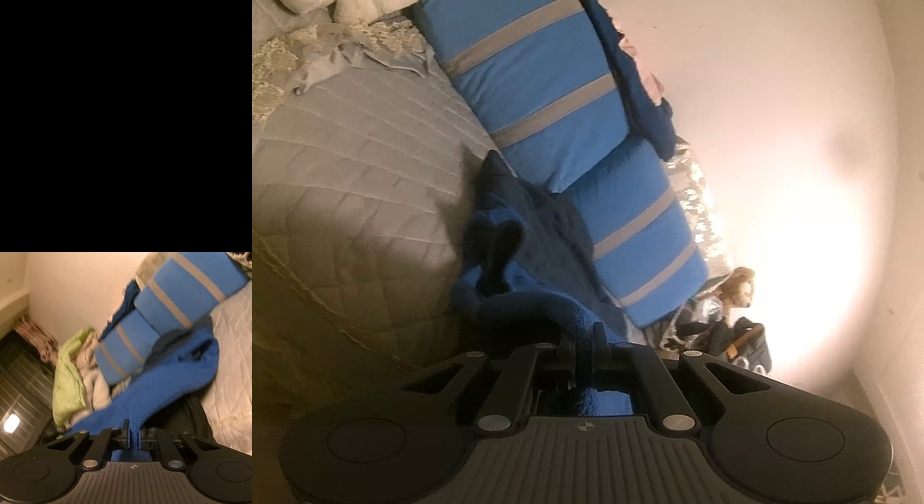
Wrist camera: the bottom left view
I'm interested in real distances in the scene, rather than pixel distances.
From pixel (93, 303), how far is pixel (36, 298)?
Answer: About 0.907 m
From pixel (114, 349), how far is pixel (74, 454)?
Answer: About 0.935 m
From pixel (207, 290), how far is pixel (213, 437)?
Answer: About 0.566 m
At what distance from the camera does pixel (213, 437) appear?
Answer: About 0.206 m
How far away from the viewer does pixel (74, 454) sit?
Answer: About 0.063 m
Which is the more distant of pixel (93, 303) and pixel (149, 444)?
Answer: Pixel (93, 303)
